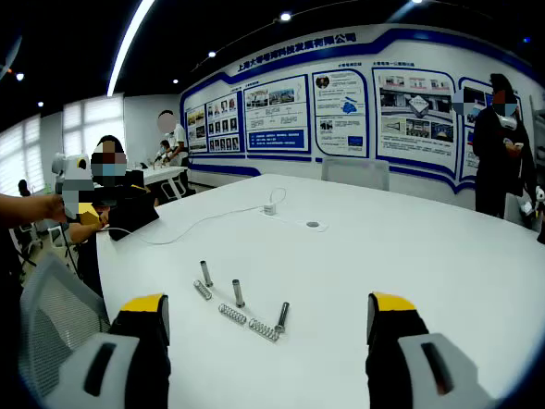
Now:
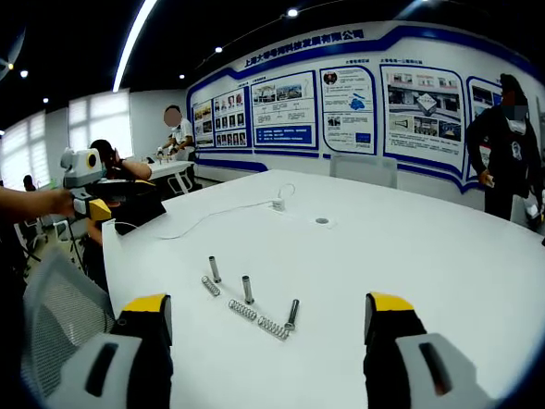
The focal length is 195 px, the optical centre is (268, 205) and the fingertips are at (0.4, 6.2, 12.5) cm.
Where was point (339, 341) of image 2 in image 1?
[330, 343]
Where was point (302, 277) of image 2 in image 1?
[293, 280]
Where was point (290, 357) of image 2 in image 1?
[282, 359]
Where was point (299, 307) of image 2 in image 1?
[289, 310]
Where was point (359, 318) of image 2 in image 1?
[358, 319]
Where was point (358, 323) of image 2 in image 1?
[357, 324]
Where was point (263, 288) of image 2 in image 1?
[255, 290]
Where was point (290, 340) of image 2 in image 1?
[281, 342]
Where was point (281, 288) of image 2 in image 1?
[273, 290]
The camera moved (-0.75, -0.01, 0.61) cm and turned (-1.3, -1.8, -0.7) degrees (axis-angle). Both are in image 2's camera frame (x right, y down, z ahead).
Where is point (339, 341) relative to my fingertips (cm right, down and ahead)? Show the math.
In image 1: (330, 343)
Lens distortion: too large to triangulate
Estimated depth: about 21.7 cm
Right of the camera: about 10.1 cm
Down from the camera: about 19.7 cm
Offset = (right, down, depth) - fingertips = (10.1, 19.7, 21.7) - (0.4, 6.2, 12.5) = (9.7, 13.5, 9.2) cm
Between the fingers? no
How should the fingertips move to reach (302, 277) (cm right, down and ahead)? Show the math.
In image 1: (293, 280)
Lens distortion: small
Corrected for the turn = (293, 280) rotated by (1.3, 1.8, 0.7) degrees = (298, 276)
Disparity in x = 298 - 302 = -4 px, too small to triangulate
Estimated depth: about 36.4 cm
Right of the camera: about 6.6 cm
Down from the camera: about 14.3 cm
Offset = (right, down, depth) - fingertips = (6.6, 14.3, 36.4) - (0.4, 6.2, 12.5) = (6.2, 8.1, 23.9) cm
Between the fingers? no
